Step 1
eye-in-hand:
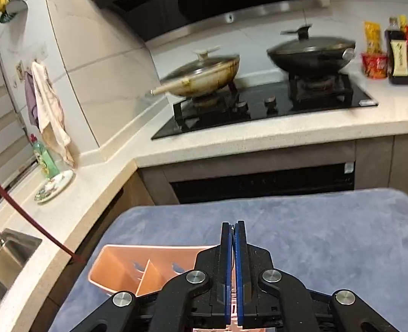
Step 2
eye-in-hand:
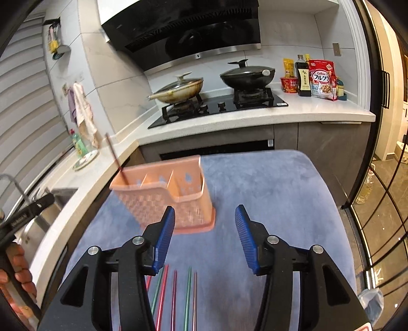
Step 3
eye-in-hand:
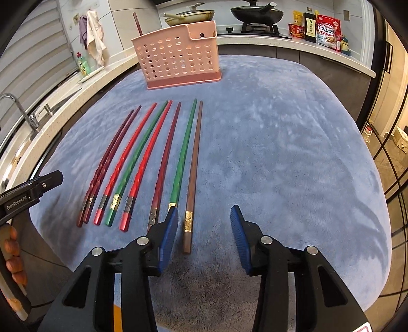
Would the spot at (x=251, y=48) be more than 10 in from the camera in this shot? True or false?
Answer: True.
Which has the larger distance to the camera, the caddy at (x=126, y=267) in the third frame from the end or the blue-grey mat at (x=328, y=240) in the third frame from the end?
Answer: The blue-grey mat.
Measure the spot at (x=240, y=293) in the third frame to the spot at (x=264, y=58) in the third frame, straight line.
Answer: 24.2 in.
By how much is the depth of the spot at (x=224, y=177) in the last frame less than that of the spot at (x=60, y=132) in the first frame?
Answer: 23.1 in.
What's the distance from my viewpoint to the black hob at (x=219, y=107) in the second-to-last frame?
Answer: 30.1 in.
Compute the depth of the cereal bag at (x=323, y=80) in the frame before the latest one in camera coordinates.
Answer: 24.6 in.
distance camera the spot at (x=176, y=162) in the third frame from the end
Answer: 28.8 in.
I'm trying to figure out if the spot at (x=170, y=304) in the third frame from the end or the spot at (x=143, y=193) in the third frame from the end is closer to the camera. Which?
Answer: The spot at (x=170, y=304) in the third frame from the end.
